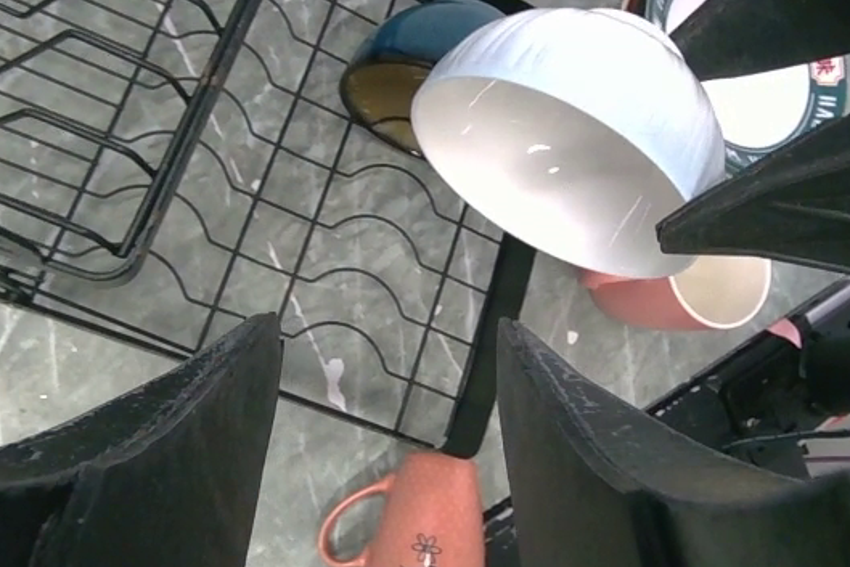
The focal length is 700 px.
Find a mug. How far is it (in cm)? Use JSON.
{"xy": [420, 564], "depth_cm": 37.3}
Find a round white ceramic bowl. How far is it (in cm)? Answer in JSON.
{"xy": [566, 130], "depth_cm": 25.4}
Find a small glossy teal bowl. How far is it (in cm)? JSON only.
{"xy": [420, 34], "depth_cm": 36.2}
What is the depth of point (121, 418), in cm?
8.8
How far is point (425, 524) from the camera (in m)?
0.384
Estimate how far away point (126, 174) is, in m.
0.410
